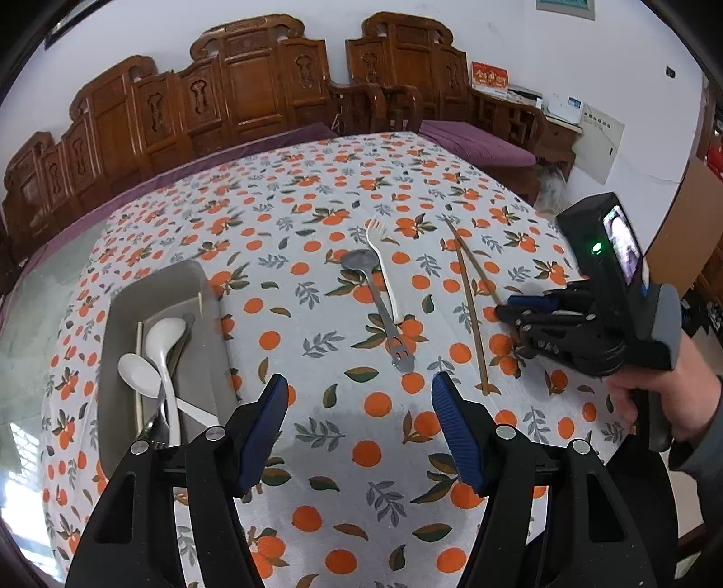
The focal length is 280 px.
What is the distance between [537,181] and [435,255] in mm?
1138

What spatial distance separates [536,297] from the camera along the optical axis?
9.06 inches

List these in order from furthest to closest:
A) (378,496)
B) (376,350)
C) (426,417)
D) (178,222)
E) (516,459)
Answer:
(178,222), (376,350), (426,417), (378,496), (516,459)

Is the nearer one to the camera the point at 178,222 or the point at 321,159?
the point at 178,222

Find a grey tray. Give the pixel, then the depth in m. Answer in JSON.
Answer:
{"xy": [206, 316], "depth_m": 0.208}

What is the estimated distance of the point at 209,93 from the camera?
81.3cm

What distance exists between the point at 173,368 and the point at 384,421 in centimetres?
20.1

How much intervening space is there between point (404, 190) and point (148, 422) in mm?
465

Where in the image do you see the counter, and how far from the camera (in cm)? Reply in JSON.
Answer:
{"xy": [316, 429], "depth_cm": 19.7}

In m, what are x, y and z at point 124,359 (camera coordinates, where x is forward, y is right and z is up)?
(0.196, -0.234, -0.051)

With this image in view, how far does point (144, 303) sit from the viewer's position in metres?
0.246

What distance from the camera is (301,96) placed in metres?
0.972

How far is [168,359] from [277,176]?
39.7 cm

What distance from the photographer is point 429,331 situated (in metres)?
0.253

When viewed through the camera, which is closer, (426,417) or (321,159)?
(426,417)

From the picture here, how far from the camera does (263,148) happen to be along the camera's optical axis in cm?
92.1

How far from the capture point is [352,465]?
17.9 cm

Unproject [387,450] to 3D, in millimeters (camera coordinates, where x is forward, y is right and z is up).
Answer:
(186, 19, -106)

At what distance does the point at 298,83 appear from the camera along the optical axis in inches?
36.75
